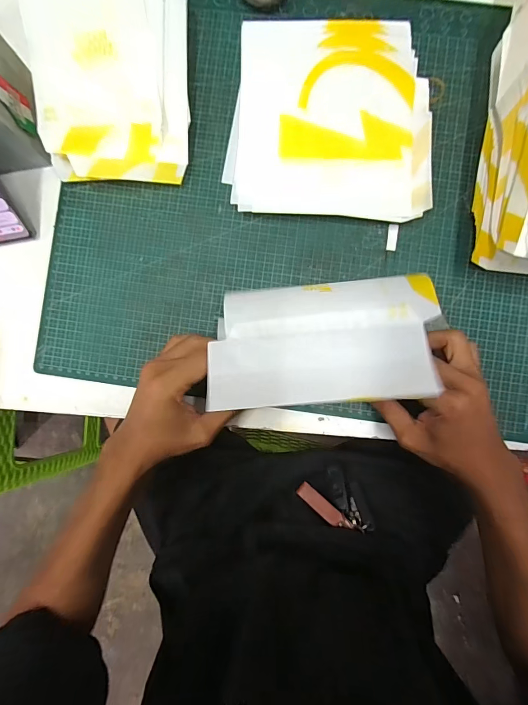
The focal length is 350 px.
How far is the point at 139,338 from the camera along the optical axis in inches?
14.64

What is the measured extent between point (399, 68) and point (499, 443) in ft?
1.265

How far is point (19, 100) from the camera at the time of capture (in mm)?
339

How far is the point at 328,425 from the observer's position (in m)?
0.368

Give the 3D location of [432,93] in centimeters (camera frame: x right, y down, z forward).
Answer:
(17.8, -27.4, 37.2)

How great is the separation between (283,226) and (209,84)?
17.2cm

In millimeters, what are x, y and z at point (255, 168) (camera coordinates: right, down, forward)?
(-9, -190, 363)

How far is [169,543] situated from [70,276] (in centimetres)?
34.2

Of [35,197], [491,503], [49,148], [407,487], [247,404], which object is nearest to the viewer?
[247,404]

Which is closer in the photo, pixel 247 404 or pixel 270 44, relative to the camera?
pixel 247 404

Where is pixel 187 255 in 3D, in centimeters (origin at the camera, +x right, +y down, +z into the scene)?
(-8.1, -10.2, 37.1)

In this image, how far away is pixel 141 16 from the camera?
342 mm

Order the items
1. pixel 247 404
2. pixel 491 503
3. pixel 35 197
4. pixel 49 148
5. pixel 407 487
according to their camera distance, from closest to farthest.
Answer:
pixel 247 404 < pixel 491 503 < pixel 49 148 < pixel 35 197 < pixel 407 487

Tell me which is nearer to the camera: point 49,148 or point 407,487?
point 49,148

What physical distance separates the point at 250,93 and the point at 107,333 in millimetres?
295

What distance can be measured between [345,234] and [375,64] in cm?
17.8

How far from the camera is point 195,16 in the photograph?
37.5cm

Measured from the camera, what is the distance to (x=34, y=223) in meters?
0.379

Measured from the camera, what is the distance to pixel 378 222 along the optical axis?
367 millimetres

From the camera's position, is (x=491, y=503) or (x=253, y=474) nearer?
(x=491, y=503)

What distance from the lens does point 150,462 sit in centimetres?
30.2

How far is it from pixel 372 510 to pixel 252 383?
0.305 m

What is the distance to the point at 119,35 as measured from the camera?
1.119 ft
